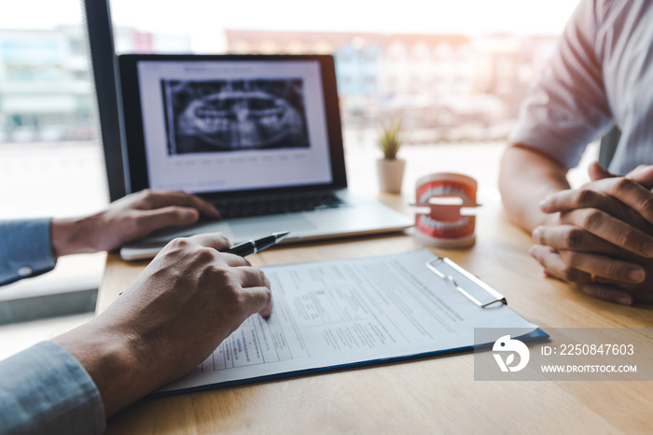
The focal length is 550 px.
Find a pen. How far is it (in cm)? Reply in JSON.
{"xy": [255, 245], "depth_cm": 44.2}
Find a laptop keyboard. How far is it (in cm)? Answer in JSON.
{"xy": [277, 204], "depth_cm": 65.2}
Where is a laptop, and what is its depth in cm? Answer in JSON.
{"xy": [244, 147], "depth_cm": 67.5}
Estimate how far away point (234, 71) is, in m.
0.675
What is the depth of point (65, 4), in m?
0.777
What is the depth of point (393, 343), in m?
0.357
